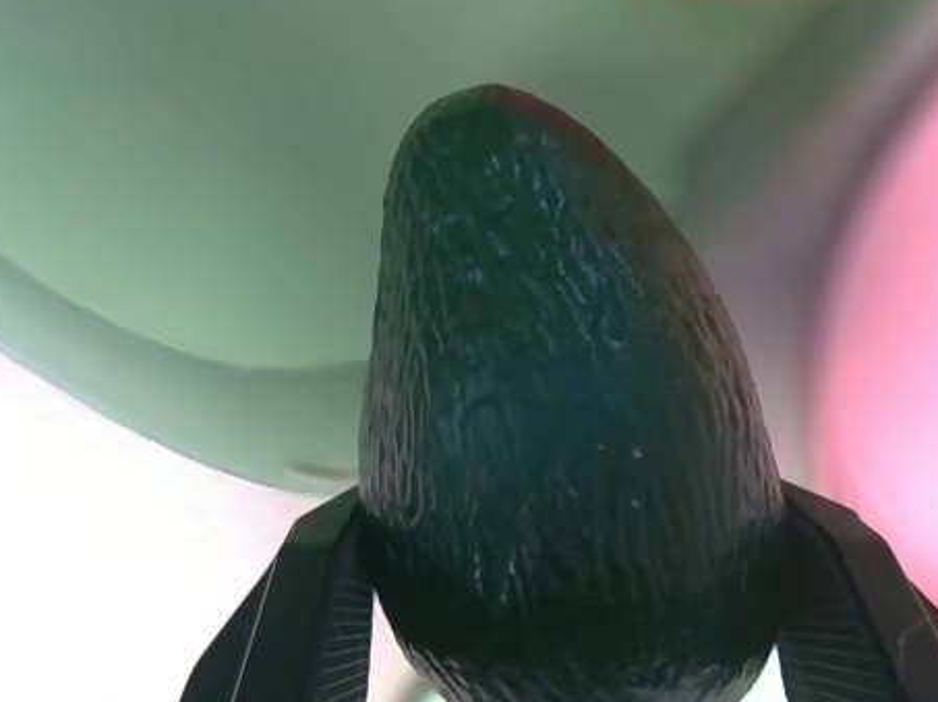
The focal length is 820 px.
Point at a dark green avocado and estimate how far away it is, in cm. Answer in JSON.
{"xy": [572, 489], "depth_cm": 9.2}
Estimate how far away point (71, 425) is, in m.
0.189
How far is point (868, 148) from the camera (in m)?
0.206
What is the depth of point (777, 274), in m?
0.211
